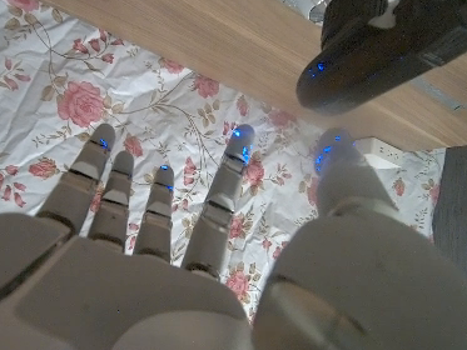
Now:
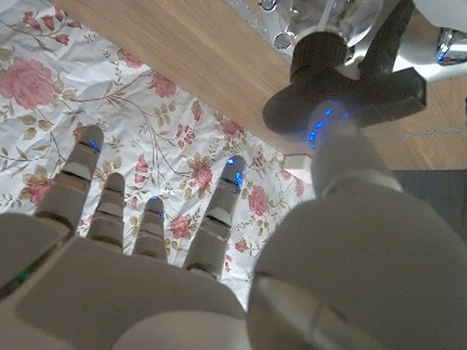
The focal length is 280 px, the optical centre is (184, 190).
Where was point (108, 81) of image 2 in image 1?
[152, 90]
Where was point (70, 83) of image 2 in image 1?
[117, 97]
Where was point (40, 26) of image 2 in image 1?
[88, 50]
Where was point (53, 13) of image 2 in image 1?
[98, 35]
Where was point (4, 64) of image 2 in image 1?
[60, 89]
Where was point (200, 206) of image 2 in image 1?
[253, 204]
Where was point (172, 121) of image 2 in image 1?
[217, 120]
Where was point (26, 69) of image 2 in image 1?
[79, 91]
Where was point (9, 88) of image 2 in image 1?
[65, 110]
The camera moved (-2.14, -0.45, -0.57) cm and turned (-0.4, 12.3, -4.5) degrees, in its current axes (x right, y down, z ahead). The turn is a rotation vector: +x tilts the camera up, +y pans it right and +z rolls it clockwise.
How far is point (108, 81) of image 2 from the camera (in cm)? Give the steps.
Same point in image 1: (152, 90)
Lens distortion: small, but non-square pixels can throw off triangulation
Depth by eye ~ 54.8 cm
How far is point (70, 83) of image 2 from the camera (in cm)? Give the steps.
Same point in image 1: (117, 97)
Lens distortion: small, but non-square pixels can throw off triangulation
Depth by eye ~ 50.9 cm
